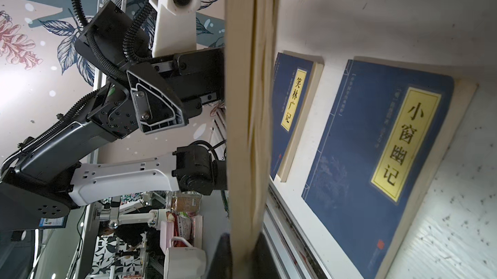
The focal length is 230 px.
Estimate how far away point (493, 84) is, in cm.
16.4
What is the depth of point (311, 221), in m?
0.314
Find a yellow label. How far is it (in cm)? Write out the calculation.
Pixel: (420, 103)
Opposite edges: (384, 192), (425, 91)
Apparent size = sqrt((425 - 384)^2 + (192 - 91)^2) = 109 px
Physical size: about 9.0 cm
Depth = focal length * physical size / apparent size = 230 * 9.0 / 109 = 19.0 cm
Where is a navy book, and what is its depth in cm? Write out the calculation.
Pixel: (388, 116)
Opposite edges: (333, 238), (414, 70)
Apparent size = sqrt((414 - 333)^2 + (238 - 70)^2) = 187 px
Physical size: about 18.3 cm
Depth = focal length * physical size / apparent size = 230 * 18.3 / 187 = 22.5 cm
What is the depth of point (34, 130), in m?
0.672
